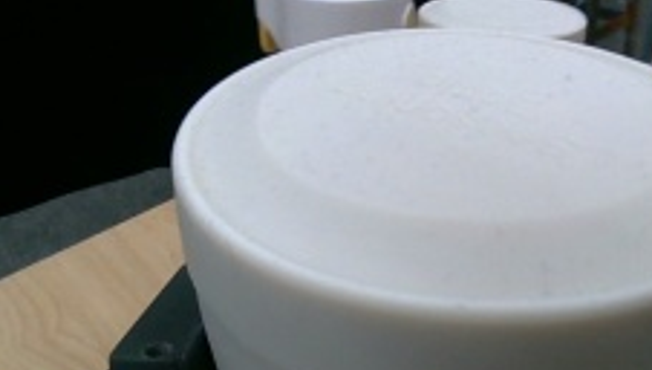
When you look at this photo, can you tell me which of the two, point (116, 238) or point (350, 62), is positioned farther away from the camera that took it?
point (116, 238)
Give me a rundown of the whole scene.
A large white round object with a slightly recessed top fills most of the view, and it runs off the right side. Part of a dark block with a hole in it and a light wood surface show at the lower left. More white round objects sit behind it at the top, and the upper left is black.
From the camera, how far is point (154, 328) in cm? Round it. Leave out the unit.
8
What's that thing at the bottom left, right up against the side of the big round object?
It's a dark green or black block with a small hole in it.
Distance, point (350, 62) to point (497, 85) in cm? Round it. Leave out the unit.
2
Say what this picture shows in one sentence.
A close-up of a big white round object, with a wooden surface beside it and other white round items in the background.
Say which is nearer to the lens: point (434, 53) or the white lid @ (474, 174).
white lid @ (474, 174)
